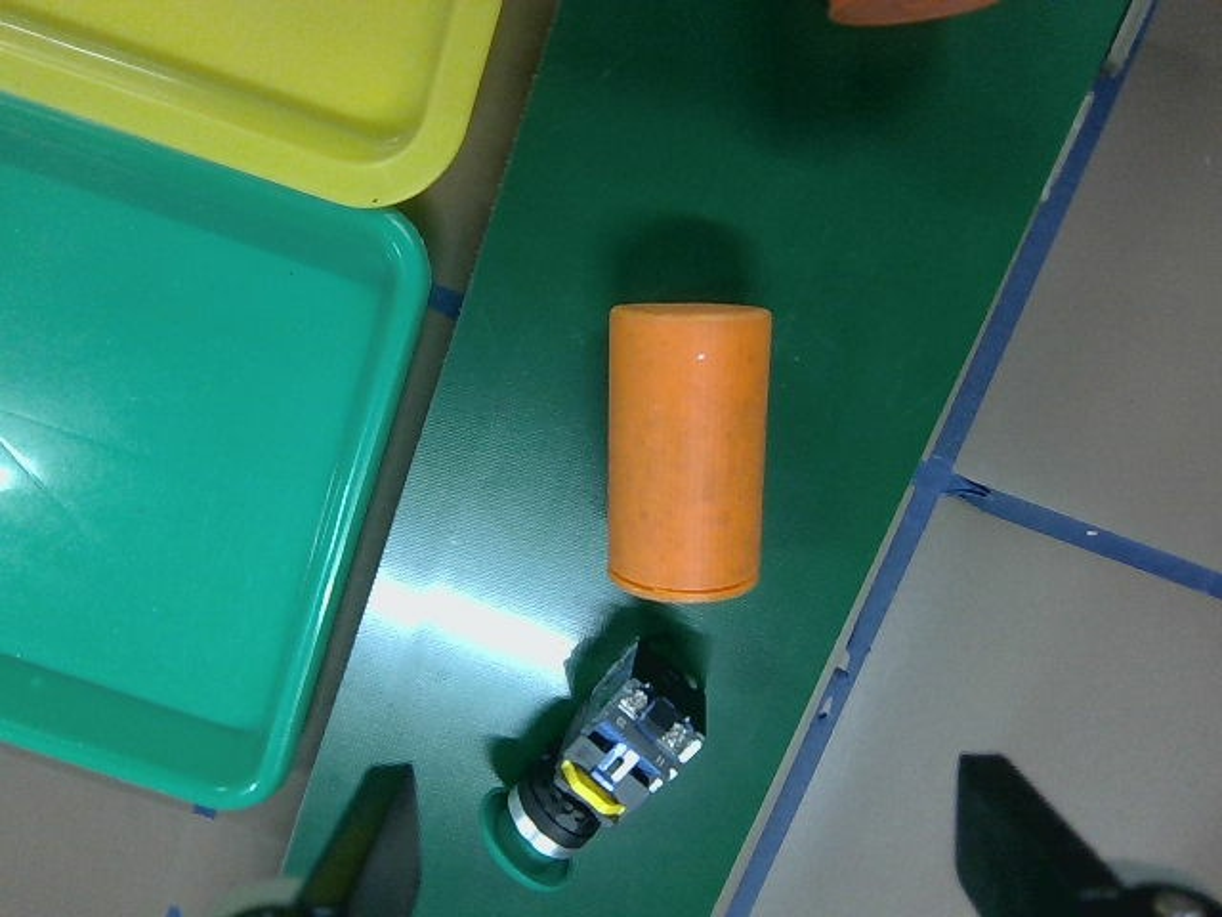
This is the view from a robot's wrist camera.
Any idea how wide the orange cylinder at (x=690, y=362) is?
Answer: 0.043 m
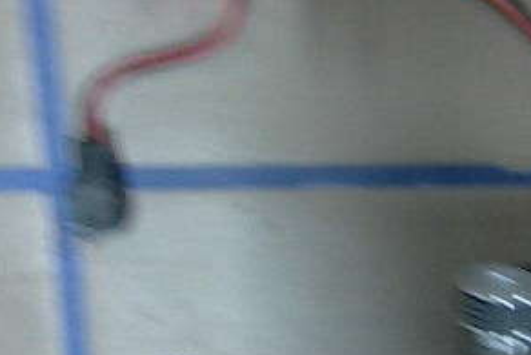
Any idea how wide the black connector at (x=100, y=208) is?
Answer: 0.019 m
